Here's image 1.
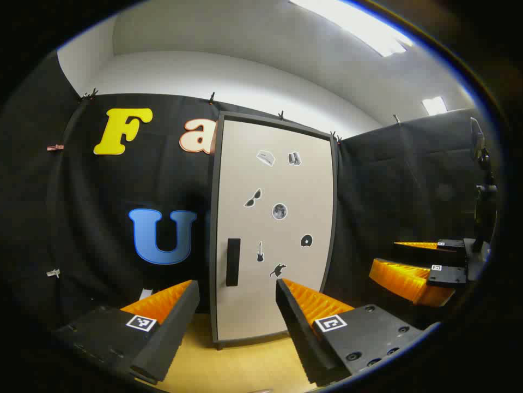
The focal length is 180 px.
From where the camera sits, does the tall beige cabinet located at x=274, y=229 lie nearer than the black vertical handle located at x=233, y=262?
nope
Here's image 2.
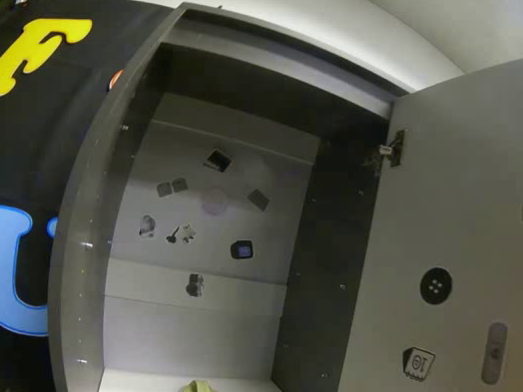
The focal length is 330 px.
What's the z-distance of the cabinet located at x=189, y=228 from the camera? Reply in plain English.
60.4 centimeters.
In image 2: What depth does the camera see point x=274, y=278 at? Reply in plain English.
About 63.1 centimeters.
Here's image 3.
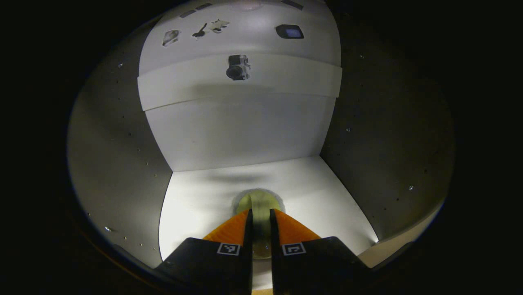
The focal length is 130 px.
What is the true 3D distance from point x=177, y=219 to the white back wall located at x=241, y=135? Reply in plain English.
21.3 centimeters or so.
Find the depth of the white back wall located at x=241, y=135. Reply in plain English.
It's about 22.9 centimeters away.
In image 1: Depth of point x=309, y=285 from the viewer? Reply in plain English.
Approximately 50.5 centimeters.
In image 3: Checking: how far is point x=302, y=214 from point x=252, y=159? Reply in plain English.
I'd say 16.1 centimeters.
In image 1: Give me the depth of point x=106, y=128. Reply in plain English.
Close to 58.0 centimeters.
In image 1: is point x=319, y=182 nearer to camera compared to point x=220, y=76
yep
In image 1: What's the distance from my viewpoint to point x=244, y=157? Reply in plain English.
Roughly 45.2 centimeters from the viewpoint.
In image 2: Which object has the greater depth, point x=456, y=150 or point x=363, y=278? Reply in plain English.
Point x=363, y=278.
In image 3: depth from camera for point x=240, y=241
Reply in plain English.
I'd estimate 7.1 centimeters.
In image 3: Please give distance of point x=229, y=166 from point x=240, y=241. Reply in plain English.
21.6 centimeters or so.
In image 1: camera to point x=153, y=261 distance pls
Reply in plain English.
It's roughly 65.4 centimeters from the lens.
